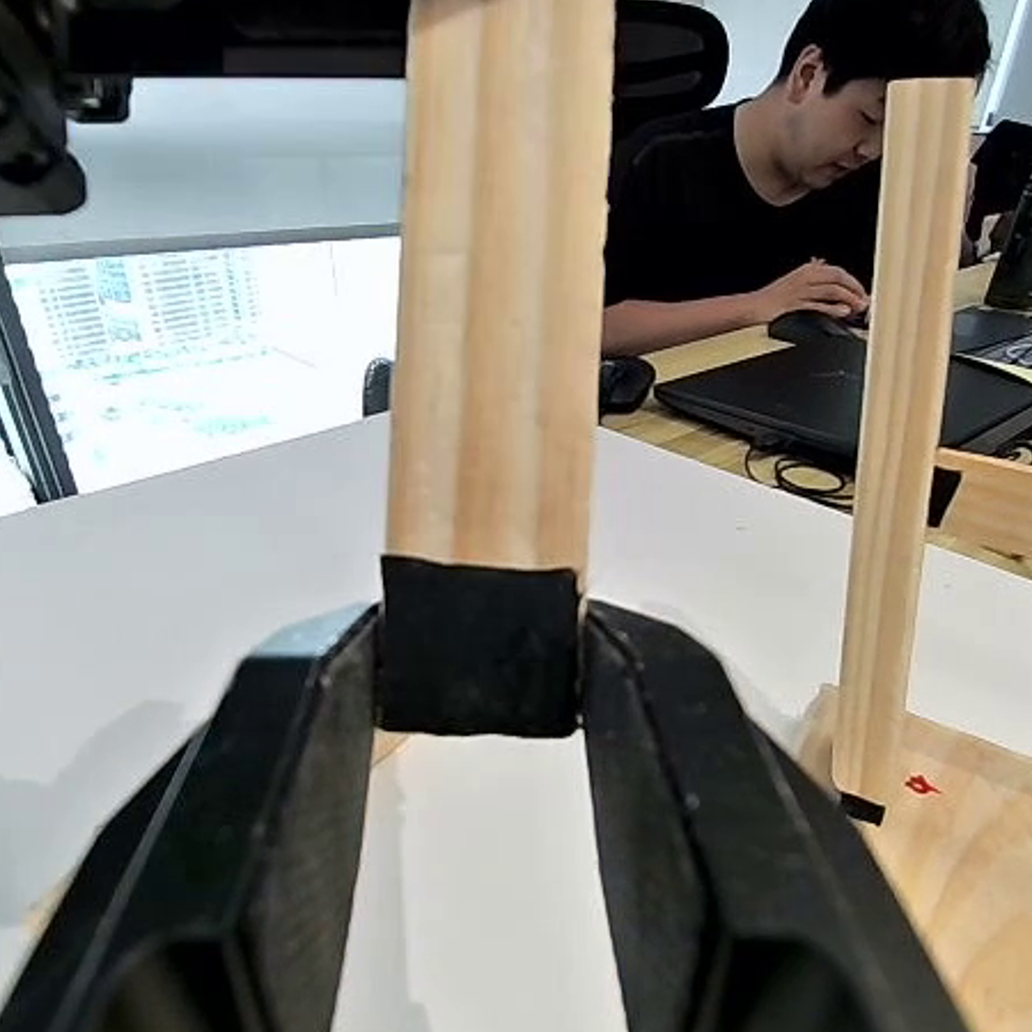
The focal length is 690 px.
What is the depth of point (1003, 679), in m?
0.331
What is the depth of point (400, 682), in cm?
9.7
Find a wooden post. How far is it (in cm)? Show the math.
Position in the image: (920, 225)
Edge pixels: (868, 814), (932, 81)
Apparent size = √((932 - 868)² + (814 - 81)²) = 736 px
Physical size ≈ 21.3 cm
Depth = focal length × physical size / apparent size = 690 × 21.3 / 736 = 20.0 cm
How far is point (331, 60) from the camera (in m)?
0.104
